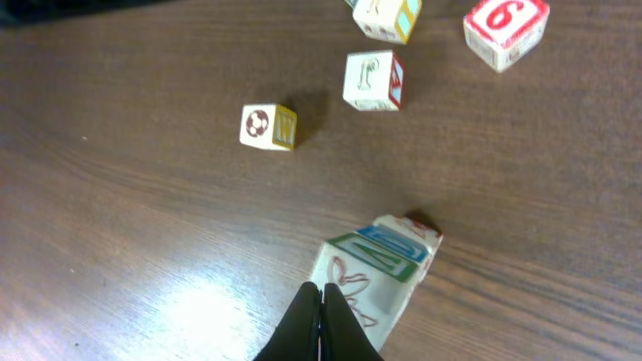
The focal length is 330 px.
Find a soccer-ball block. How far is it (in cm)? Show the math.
Pixel: (268, 120)
Edges: (240, 124), (295, 129)
Size in pixels = √((295 - 240)² + (129 - 124)²) = 55 px
True size ≈ 4.2 cm
Depth = focal length × true size / size in pixels = 330 × 4.2 / 55 = 25.2 cm
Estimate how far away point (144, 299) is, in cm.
33.3
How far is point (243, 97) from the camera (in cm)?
29.4
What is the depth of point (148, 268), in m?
0.334
